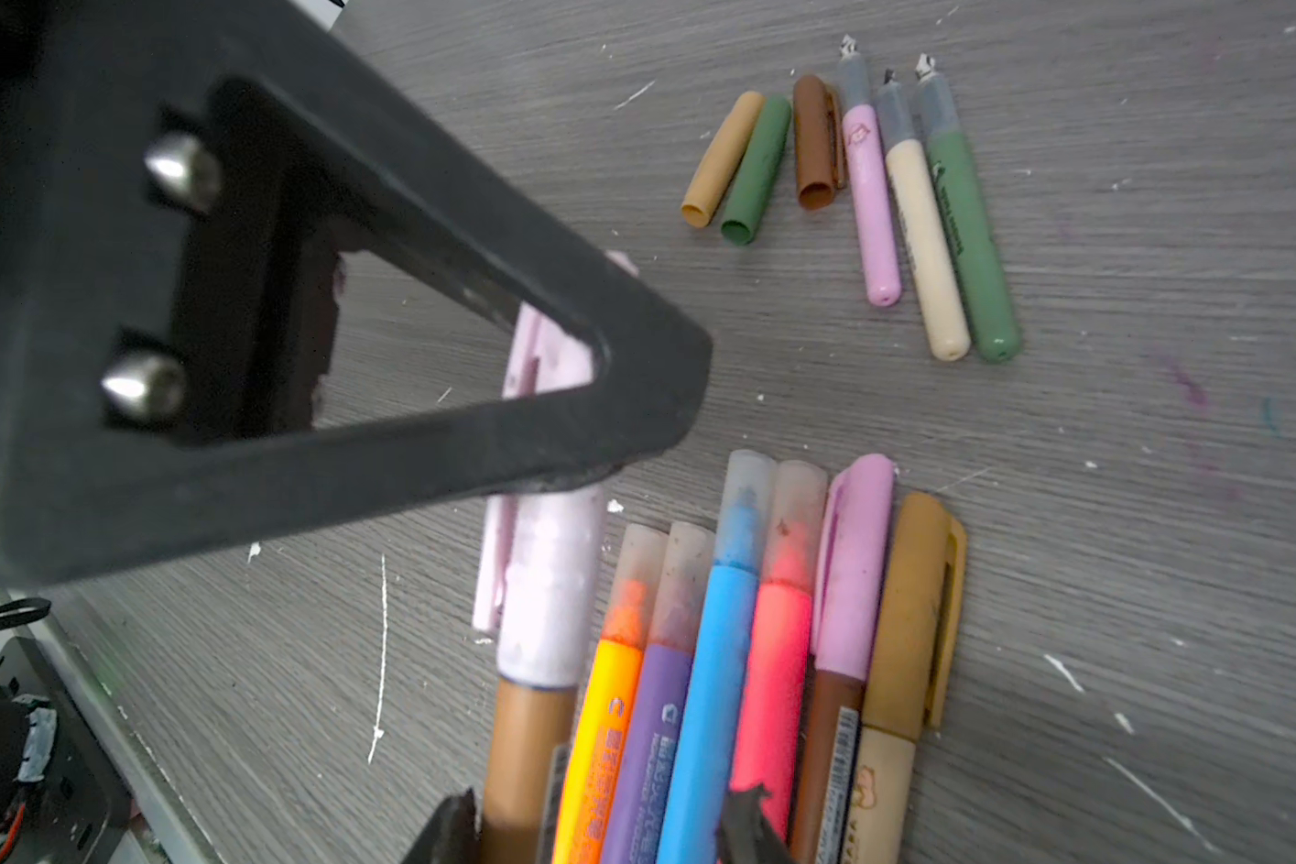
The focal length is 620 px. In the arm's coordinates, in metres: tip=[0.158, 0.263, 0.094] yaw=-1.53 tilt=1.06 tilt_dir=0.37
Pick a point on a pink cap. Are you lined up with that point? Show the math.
Pink cap: at (856, 517)
Spot straight below the gripper: (600, 827)
Offset right in the picture ≈ 0.037 m
Offset up in the picture ≈ 0.071 m
Picture right, in the arm's axes = (cos(yaw), sin(yaw)) = (cos(-1.53), sin(-1.53)) = (0.041, -0.999)
Picture up, in the arm's axes = (-sin(yaw), cos(yaw)) = (0.999, 0.041)
Move = offset right × picture right + offset up × picture up = 0.037 × (0.041, -0.999) + 0.071 × (0.999, 0.041) = (0.072, -0.034) m
Target = tip + move = (0.158, 0.263) + (0.072, -0.034) = (0.230, 0.229) m
Length of the move = √(0.072² + (-0.034)²) = 0.080 m
Lined up (within 0.02 m)? 0.080 ≥ 0.02, so no
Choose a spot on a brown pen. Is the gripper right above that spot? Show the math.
Brown pen: at (924, 577)
Spot straight below the gripper: (600, 827)
Offset right in the picture ≈ 0.050 m
Offset up in the picture ≈ 0.052 m
Picture right, in the arm's axes = (cos(yaw), sin(yaw)) = (cos(-1.53), sin(-1.53)) = (0.041, -0.999)
Picture up, in the arm's axes = (-sin(yaw), cos(yaw)) = (0.999, 0.041)
Move = offset right × picture right + offset up × picture up = 0.050 × (0.041, -0.999) + 0.052 × (0.999, 0.041) = (0.054, -0.048) m
Target = tip + move = (0.158, 0.263) + (0.054, -0.048) = (0.212, 0.215) m
Length of the move = √(0.054² + (-0.048)²) = 0.072 m
Lined up (within 0.02 m)? 0.072 ≥ 0.02, so no
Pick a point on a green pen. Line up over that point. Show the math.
Green pen: at (997, 337)
Spot straight below the gripper: (600, 827)
Offset right in the picture ≈ 0.084 m
Offset up in the picture ≈ 0.114 m
Picture right, in the arm's axes = (cos(yaw), sin(yaw)) = (cos(-1.53), sin(-1.53)) = (0.041, -0.999)
Picture up, in the arm's axes = (-sin(yaw), cos(yaw)) = (0.999, 0.041)
Move = offset right × picture right + offset up × picture up = 0.084 × (0.041, -0.999) + 0.114 × (0.999, 0.041) = (0.117, -0.079) m
Target = tip + move = (0.158, 0.263) + (0.117, -0.079) = (0.275, 0.184) m
Length of the move = √(0.117² + (-0.079)²) = 0.141 m
Lined up to begin with (within 0.02 m)? 0.141 ≥ 0.02, so no
